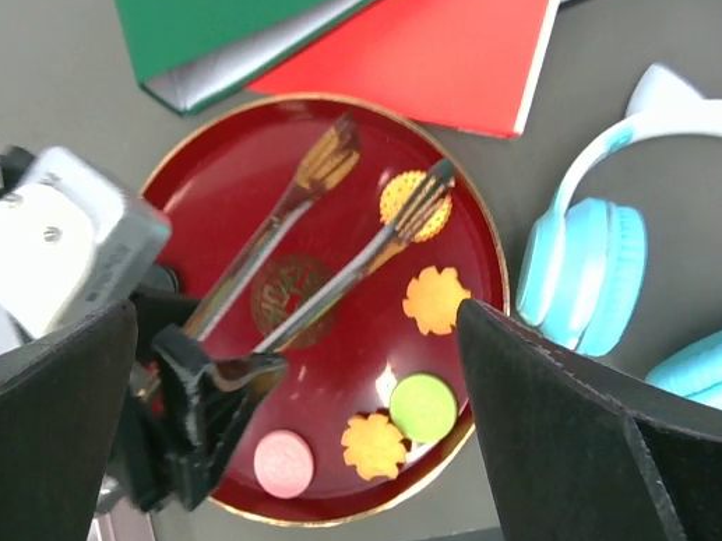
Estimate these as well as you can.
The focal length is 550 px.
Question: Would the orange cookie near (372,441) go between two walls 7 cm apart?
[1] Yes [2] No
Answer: 1

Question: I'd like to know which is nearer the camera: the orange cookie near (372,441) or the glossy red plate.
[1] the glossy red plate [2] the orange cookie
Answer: 2

